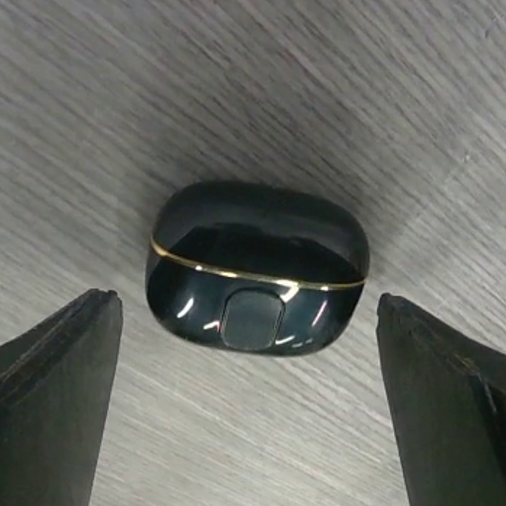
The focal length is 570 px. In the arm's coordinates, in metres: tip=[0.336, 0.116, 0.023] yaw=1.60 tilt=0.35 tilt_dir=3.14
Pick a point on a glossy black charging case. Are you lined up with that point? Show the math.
Glossy black charging case: at (257, 267)
Spot straight below the gripper: (248, 303)
Gap right in the image ~ 0.003 m
Gap up in the image ~ 0.020 m
Image right, in the arm's axes = (cos(yaw), sin(yaw)) = (cos(1.60), sin(1.60)) = (-0.029, 1.000)
Image up, in the arm's axes = (-sin(yaw), cos(yaw)) = (-1.000, -0.029)
Move = gap right * image right + gap up * image up = 0.003 * (-0.029, 1.000) + 0.020 * (-1.000, -0.029) = (-0.020, 0.002) m
Target = tip + move = (0.336, 0.116) + (-0.020, 0.002) = (0.316, 0.118) m
Distance to move = sqrt((-0.020)**2 + 0.002**2) = 0.02010 m
Lined up (within 0.02 m)? 0.02010 >= 0.02, so no
